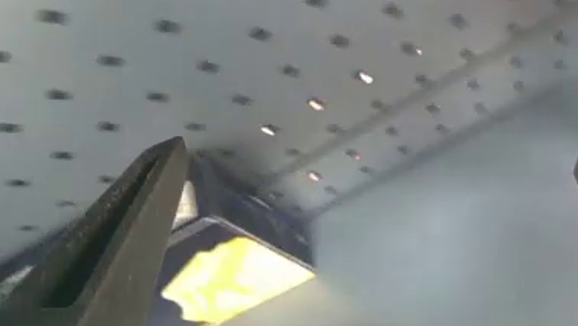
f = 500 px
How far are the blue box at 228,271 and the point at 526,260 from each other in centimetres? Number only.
14.7
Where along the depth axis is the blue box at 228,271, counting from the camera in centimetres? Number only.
25.2
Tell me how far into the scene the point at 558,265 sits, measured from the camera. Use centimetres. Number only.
22.5
